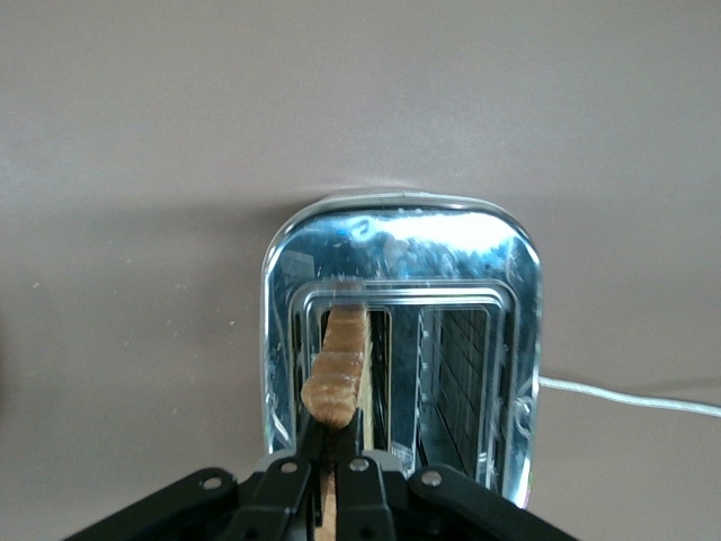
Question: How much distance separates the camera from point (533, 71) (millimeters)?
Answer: 374 mm

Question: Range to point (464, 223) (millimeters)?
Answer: 219 mm

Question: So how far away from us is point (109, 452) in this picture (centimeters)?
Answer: 43.6 cm

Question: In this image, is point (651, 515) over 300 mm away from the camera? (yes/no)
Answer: Yes

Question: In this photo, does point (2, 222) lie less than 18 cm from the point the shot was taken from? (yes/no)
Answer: No

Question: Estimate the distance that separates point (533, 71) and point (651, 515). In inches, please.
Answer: 18.8 in

